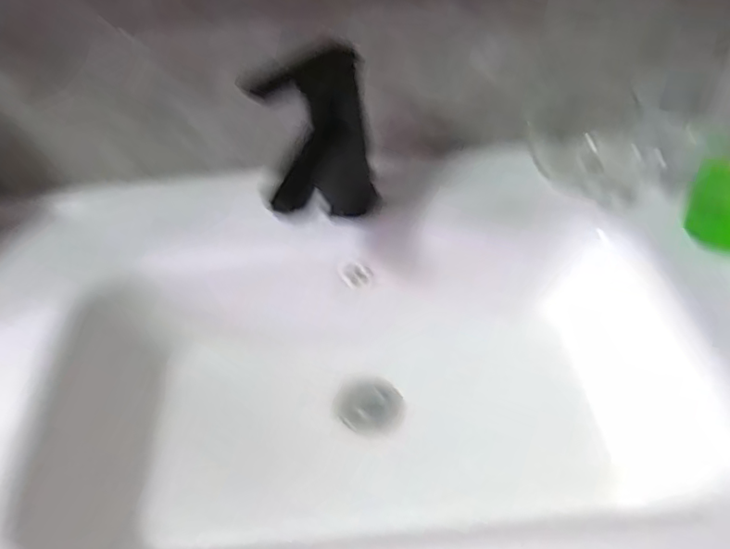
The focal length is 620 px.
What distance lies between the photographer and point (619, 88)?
0.621 m

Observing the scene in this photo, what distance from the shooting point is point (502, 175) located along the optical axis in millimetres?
623

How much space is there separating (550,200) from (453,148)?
0.111 m

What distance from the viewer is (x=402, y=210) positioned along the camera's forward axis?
25.00 inches

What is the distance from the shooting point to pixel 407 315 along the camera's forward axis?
61.8 centimetres

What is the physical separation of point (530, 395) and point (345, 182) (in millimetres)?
269

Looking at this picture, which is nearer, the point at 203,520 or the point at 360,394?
the point at 203,520

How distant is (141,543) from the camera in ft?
1.722

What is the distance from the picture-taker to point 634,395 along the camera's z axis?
533 millimetres

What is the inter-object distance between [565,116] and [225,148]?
0.348m

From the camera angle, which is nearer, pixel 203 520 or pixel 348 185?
pixel 203 520

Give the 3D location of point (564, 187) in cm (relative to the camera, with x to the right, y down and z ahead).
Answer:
(19.8, -8.6, 61.1)

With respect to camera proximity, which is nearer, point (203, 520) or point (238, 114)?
point (203, 520)

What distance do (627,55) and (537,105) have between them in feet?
0.334

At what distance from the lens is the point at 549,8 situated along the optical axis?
0.571 m

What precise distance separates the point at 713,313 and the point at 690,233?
0.274 ft

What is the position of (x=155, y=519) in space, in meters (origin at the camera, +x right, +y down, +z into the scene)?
(-0.185, 0.216, 0.542)

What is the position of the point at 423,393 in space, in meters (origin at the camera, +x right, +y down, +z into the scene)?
(0.057, 0.116, 0.601)

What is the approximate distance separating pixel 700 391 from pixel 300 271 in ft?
1.220

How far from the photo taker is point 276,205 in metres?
0.497

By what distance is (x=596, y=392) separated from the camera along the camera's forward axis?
55.1cm
